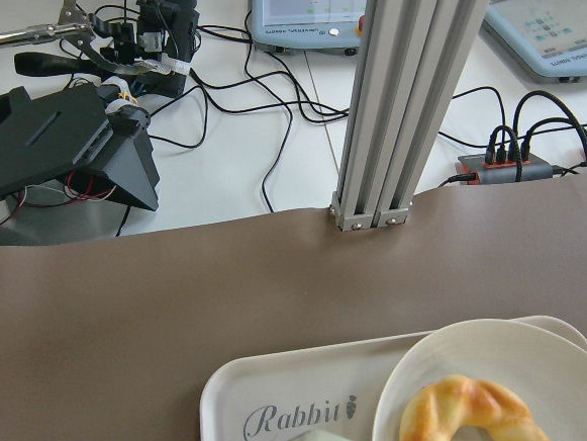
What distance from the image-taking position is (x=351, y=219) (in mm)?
418

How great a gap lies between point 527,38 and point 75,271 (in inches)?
27.65

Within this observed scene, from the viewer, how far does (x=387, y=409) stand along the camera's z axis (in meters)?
0.33

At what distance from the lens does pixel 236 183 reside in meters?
0.59

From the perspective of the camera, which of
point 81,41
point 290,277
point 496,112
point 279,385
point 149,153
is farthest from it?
point 496,112

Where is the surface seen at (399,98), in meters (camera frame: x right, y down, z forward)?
(0.069, -0.079, 0.304)

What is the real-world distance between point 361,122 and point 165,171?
35.5 centimetres

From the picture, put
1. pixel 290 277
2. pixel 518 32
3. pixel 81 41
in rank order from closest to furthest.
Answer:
pixel 290 277
pixel 81 41
pixel 518 32

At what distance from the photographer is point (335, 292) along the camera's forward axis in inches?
15.82

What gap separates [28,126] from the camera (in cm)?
47.4

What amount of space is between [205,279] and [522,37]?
617 mm

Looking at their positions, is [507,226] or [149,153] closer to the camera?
[507,226]

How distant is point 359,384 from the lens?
0.36 metres

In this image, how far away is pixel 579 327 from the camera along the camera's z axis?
0.39 metres

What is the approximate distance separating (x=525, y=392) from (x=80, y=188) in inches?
19.28

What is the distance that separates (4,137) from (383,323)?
41.1cm

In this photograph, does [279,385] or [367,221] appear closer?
[279,385]

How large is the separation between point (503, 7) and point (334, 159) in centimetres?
40.8

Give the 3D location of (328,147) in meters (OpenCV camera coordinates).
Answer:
(0.047, -0.098, 0.628)

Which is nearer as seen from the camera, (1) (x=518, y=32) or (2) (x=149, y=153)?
(2) (x=149, y=153)

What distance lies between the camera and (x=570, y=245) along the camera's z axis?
43.0cm

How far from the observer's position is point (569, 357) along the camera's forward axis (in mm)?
351

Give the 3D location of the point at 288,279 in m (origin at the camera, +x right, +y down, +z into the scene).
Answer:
(-0.004, 0.052, 0.408)
